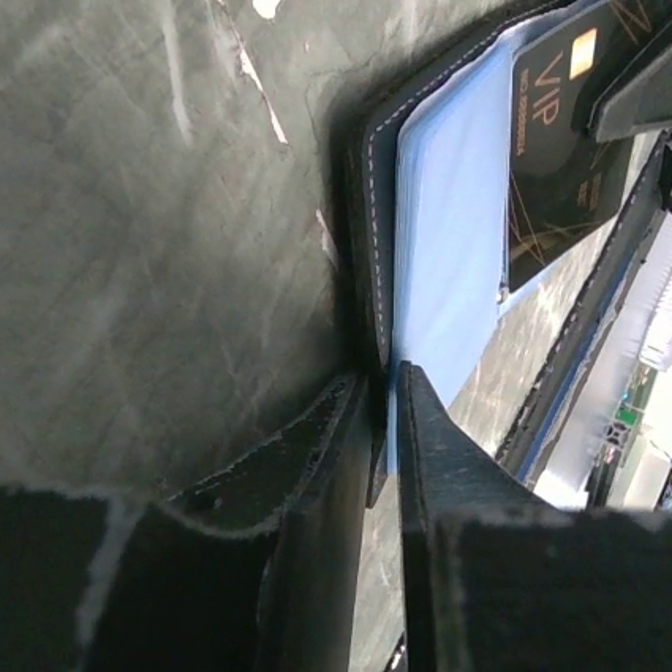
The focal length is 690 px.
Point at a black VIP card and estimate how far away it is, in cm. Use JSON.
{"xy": [566, 166], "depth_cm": 19.4}
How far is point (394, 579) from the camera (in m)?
0.239
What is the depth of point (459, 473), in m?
0.085
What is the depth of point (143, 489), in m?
0.102
